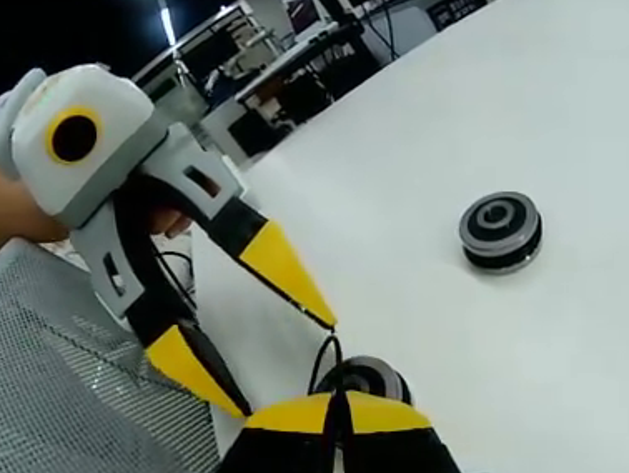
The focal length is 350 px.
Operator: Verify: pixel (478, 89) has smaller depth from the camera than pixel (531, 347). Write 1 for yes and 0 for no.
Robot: 0
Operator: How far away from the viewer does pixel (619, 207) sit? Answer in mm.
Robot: 128 mm.
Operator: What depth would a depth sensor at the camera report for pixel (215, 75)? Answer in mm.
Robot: 3220 mm.
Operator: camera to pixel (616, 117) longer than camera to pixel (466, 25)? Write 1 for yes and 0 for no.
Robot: 0
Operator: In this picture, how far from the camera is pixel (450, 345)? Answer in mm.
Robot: 144 mm.
